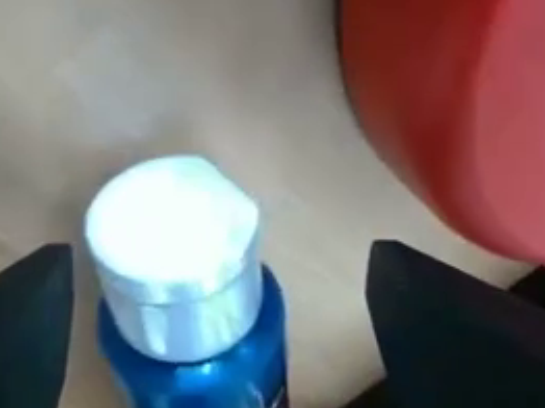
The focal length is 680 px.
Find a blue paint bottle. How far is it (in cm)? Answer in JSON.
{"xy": [192, 342], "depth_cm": 9.9}
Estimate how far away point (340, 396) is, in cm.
19.4
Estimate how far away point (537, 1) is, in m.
0.089
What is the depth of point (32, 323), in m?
0.083
